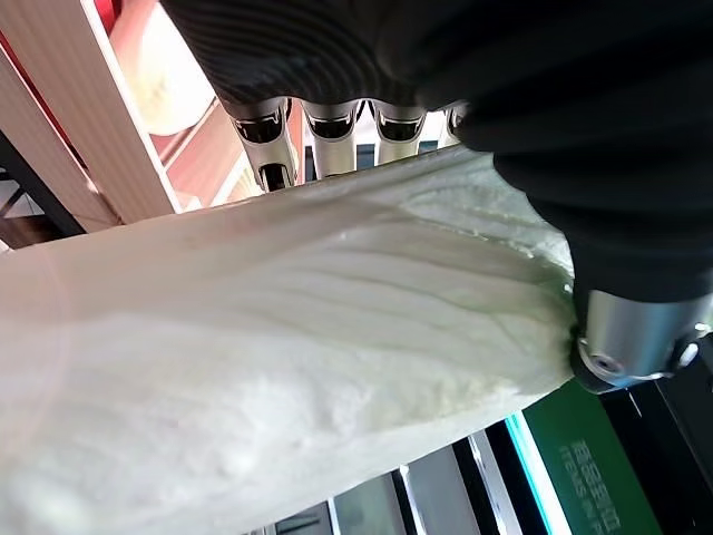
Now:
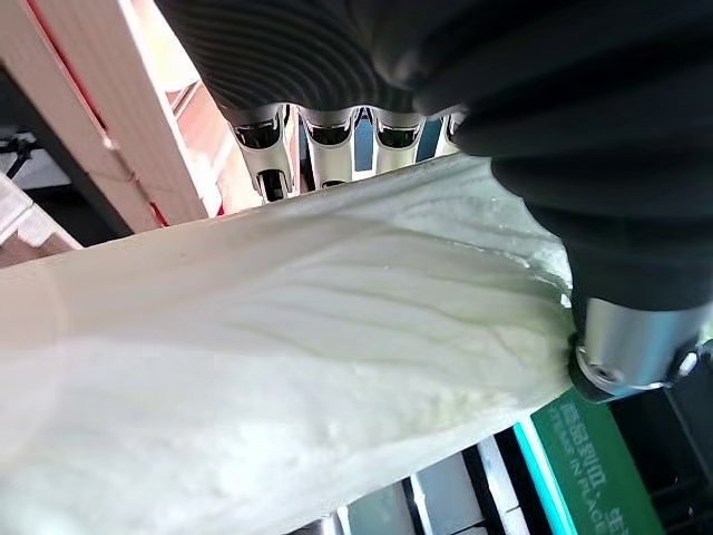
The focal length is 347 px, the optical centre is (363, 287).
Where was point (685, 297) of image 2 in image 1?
on the gripper
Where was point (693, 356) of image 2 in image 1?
on the gripper
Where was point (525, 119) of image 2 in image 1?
on the gripper
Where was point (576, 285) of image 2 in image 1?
on the gripper
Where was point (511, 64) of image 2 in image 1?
on the gripper
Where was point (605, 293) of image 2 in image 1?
on the gripper
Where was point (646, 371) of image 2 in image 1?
on the gripper
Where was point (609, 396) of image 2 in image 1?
on the gripper
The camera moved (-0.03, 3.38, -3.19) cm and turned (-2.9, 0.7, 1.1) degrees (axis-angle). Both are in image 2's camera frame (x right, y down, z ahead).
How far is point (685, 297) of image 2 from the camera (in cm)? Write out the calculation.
In image 1: it moves with the camera, so can't triangulate
Depth ≈ 6.7 cm
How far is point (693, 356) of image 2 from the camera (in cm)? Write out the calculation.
In image 1: it moves with the camera, so can't triangulate
Depth ≈ 7.9 cm
